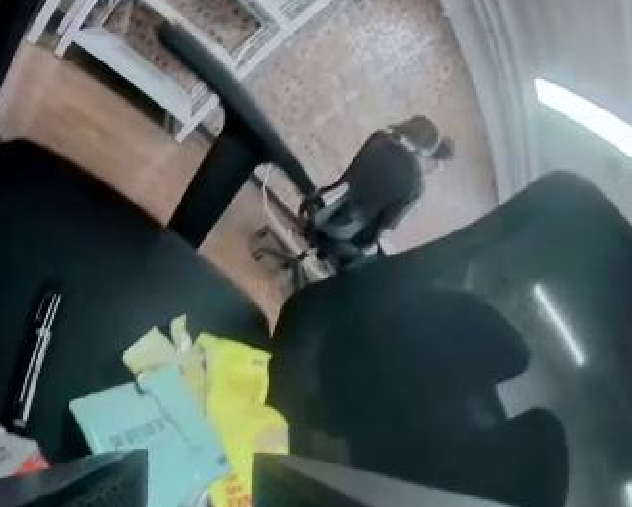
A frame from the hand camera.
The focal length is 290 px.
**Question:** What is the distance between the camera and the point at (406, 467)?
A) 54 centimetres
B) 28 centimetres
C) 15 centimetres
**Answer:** B)

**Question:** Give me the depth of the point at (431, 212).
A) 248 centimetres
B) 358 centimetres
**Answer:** B)

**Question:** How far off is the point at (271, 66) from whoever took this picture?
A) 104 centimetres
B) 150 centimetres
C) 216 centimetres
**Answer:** C)

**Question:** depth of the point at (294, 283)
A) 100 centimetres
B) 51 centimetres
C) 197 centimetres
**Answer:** C)

